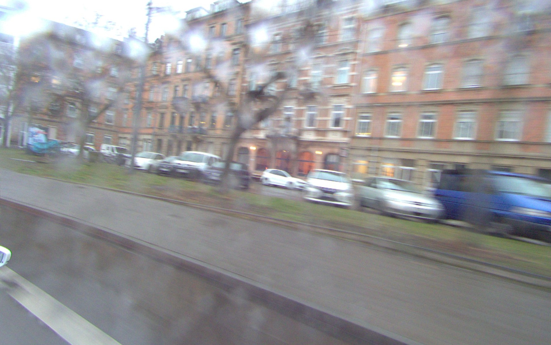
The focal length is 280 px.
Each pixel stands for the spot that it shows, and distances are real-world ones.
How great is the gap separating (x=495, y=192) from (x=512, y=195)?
1.41 ft

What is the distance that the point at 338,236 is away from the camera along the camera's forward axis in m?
6.38

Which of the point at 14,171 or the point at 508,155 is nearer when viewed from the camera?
the point at 14,171

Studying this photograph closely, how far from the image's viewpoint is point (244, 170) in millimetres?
14785

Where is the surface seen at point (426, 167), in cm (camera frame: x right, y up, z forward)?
(1087, 90, 2052)

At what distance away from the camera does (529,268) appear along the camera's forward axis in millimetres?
4862

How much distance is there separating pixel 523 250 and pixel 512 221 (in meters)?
1.33

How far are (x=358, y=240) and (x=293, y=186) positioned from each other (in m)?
16.0

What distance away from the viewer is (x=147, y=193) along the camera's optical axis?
9820 millimetres

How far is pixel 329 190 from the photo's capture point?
33.8 ft

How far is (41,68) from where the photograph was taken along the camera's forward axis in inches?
694

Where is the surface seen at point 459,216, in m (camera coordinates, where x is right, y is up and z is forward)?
(6.10, -1.18, 9.49)

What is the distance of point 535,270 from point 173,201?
27.9 feet

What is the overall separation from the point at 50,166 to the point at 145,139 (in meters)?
27.5

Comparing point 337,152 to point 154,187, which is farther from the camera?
point 337,152

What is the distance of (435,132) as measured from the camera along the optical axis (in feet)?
66.6

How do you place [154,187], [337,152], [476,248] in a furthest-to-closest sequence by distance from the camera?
[337,152], [154,187], [476,248]

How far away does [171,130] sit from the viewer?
36.3 m

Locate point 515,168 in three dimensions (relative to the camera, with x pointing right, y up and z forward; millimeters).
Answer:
(15004, 728, 17766)

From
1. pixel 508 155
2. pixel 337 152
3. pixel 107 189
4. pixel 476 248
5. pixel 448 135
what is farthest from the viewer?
pixel 337 152

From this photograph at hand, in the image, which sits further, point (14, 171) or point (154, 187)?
point (14, 171)

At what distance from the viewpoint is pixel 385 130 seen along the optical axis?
22.3 m

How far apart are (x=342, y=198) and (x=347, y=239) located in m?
4.31
